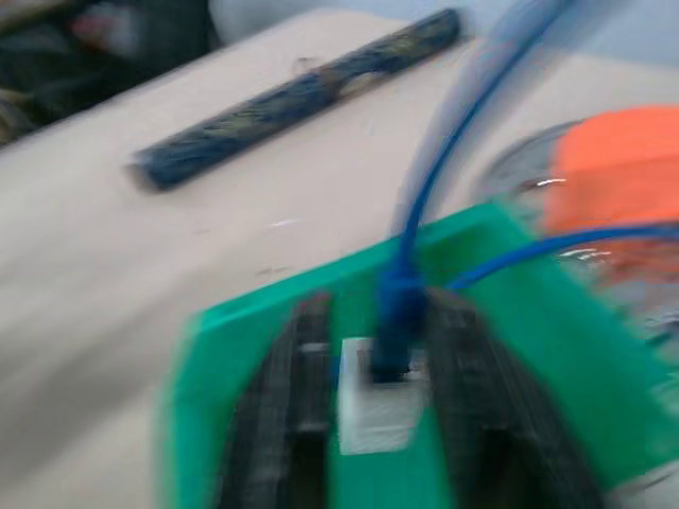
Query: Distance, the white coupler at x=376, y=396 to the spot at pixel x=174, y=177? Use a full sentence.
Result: The distance separating the white coupler at x=376, y=396 and the spot at pixel x=174, y=177 is roughly 0.341 metres.
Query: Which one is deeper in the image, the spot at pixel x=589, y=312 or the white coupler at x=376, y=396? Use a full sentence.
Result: Of the pair the white coupler at x=376, y=396 and the spot at pixel x=589, y=312, the one farther out is the spot at pixel x=589, y=312.
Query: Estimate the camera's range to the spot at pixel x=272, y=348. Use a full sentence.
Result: The spot at pixel x=272, y=348 lies at roughly 0.078 metres from the camera.
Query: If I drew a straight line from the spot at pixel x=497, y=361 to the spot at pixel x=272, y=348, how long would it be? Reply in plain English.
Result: Straight-line distance, the spot at pixel x=497, y=361 to the spot at pixel x=272, y=348: 0.040 metres.
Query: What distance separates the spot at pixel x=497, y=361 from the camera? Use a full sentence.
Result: From the viewpoint of this photo, the spot at pixel x=497, y=361 is 0.073 metres away.
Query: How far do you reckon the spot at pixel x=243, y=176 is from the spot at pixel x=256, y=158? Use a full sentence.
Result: Measured point to point, the spot at pixel x=243, y=176 and the spot at pixel x=256, y=158 are 0.028 metres apart.
